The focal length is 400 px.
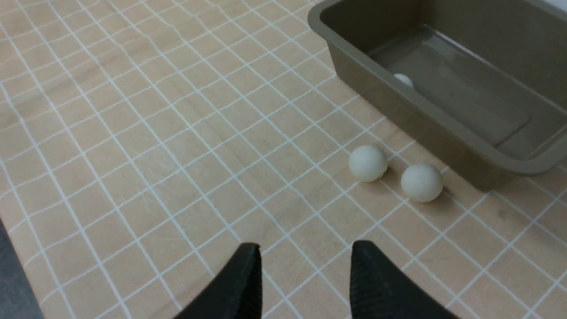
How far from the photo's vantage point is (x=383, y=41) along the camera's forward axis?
56.4cm

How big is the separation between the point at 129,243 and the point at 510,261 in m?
0.37

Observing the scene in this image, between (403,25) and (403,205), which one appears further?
(403,25)

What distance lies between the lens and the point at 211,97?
0.53 m

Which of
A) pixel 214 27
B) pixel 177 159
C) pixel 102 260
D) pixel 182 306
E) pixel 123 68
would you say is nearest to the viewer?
pixel 182 306

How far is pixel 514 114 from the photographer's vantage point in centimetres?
47.9

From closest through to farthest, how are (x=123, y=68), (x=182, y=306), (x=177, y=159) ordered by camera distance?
(x=182, y=306) < (x=177, y=159) < (x=123, y=68)

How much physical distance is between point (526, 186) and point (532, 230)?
0.167 feet

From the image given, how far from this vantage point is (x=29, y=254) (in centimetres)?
41.0

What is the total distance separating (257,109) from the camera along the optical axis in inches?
20.00

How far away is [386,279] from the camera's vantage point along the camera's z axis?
91 millimetres

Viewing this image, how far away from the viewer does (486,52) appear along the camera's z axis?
0.53 metres

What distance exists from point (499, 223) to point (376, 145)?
15.0cm

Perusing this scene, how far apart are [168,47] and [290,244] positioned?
14.22 inches

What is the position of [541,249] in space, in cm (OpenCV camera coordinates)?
(23.7, 7.8, 38.3)

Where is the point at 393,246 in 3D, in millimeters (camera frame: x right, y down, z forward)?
(99, 78, 393)

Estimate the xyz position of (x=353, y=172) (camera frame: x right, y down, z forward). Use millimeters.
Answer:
(64, 6, 420)

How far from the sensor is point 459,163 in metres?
0.41

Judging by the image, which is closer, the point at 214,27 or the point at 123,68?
the point at 123,68

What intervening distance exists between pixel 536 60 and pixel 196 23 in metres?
0.47

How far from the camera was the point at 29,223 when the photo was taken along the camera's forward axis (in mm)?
430

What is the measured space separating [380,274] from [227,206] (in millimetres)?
348

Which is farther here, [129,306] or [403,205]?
[403,205]
